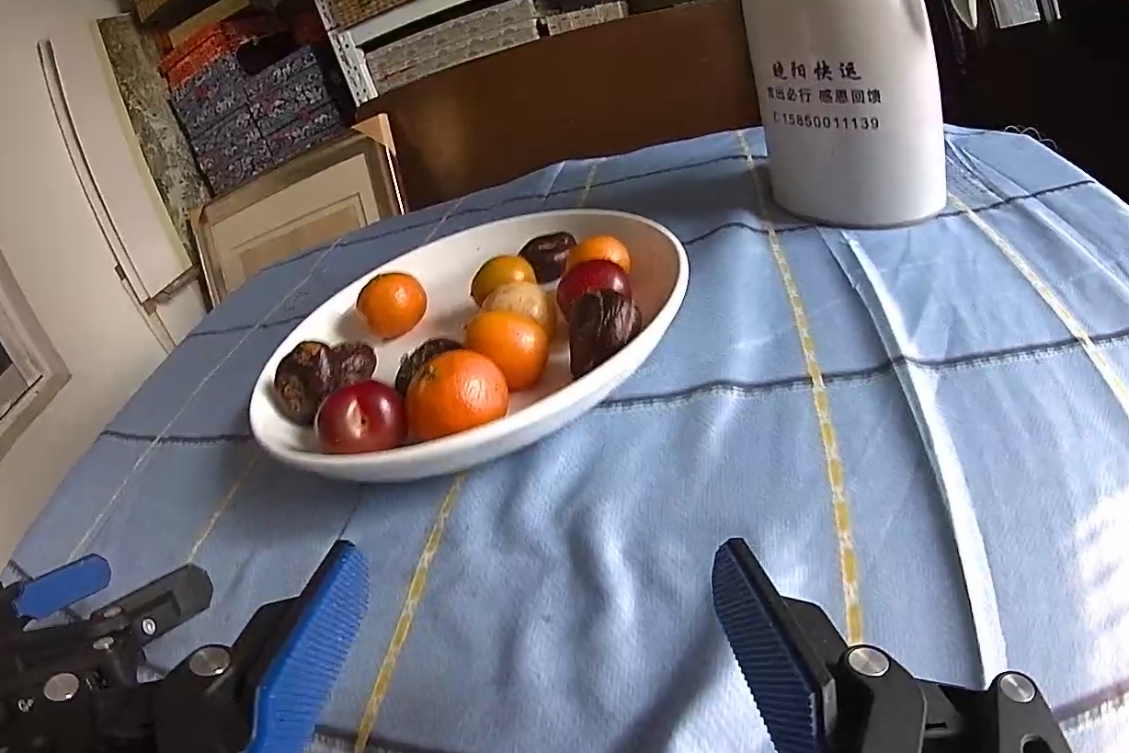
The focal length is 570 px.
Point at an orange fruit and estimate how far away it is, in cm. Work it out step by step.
Pixel: (459, 390)
Endpoints: (406, 405), (502, 377)
Apparent span = √((502 − 406)² + (405 − 377)²) = 100 px
Physical span ≈ 4.1 cm
Depth = focal length × physical span / apparent span = 570 × 4.1 / 100 = 23.4 cm
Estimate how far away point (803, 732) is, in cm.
6.6
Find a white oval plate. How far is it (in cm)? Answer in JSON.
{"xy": [444, 265], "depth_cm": 40.8}
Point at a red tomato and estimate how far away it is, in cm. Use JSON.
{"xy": [357, 418], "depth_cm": 22.7}
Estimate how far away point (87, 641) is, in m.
0.115
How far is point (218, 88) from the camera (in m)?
1.175
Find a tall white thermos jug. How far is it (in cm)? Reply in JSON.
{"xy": [832, 0], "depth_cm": 24.2}
